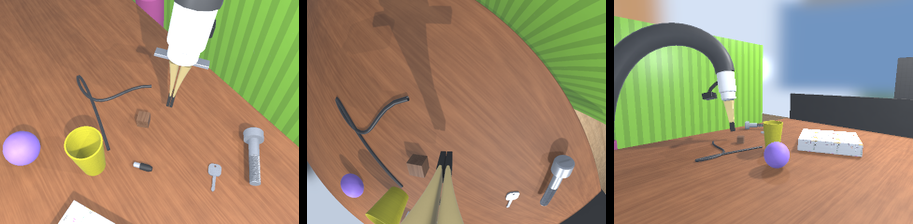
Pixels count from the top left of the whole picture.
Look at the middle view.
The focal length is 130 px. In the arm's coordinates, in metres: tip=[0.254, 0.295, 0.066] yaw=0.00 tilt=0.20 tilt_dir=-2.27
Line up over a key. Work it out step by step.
Key: at (512, 197)
Spot straight below the gripper: (451, 144)
Gap right in the picture ≈ 0.113 m
Gap up in the picture ≈ -0.115 m
Picture right, in the arm's axes = (cos(yaw), sin(yaw)) = (cos(0.00), sin(0.00)) = (1.000, 0.000)
Picture up, in the arm's axes = (-sin(yaw), cos(yaw)) = (0.000, 1.000)
Move = gap right × picture right + gap up × picture up = 0.113 × (1.000, 0.000) + (-0.115) × (0.000, 1.000) = (0.113, -0.115) m
Goal = tip + move = (0.254, 0.295) + (0.113, -0.115) = (0.367, 0.180) m
Distance to move = √(0.113² + (-0.115)²) = 0.161 m
Lined up to begin with (within 0.02 m)? 0.161 ≥ 0.02, so no
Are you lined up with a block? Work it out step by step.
Block: at (418, 166)
Spot straight below the gripper: (451, 144)
Gap right in the picture ≈ -0.042 m
Gap up in the picture ≈ -0.028 m
Picture right, in the arm's axes = (cos(yaw), sin(yaw)) = (cos(0.00), sin(0.00)) = (1.000, 0.000)
Picture up, in the arm's axes = (-sin(yaw), cos(yaw)) = (0.000, 1.000)
Move = gap right × picture right + gap up × picture up = -0.042 × (1.000, 0.000) + (-0.028) × (0.000, 1.000) = (-0.042, -0.028) m
Goal = tip + move = (0.254, 0.295) + (-0.042, -0.028) = (0.212, 0.267) m
Distance to move = √((-0.042)² + (-0.028)²) = 0.050 m
Lined up (within 0.02 m)? 0.050 ≥ 0.02, so no
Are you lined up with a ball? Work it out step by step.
Ball: at (352, 185)
Spot straight below the gripper: (451, 144)
Gap right in the picture ≈ -0.232 m
Gap up in the picture ≈ -0.150 m
Picture right, in the arm's axes = (cos(yaw), sin(yaw)) = (cos(0.00), sin(0.00)) = (1.000, 0.000)
Picture up, in the arm's axes = (-sin(yaw), cos(yaw)) = (0.000, 1.000)
Move = gap right × picture right + gap up × picture up = -0.232 × (1.000, 0.000) + (-0.150) × (0.000, 1.000) = (-0.232, -0.150) m
Goal = tip + move = (0.254, 0.295) + (-0.232, -0.150) = (0.022, 0.145) m
Distance to move = √((-0.232)² + (-0.150)²) = 0.276 m
Lined up (within 0.02 m)? 0.276 ≥ 0.02, so no
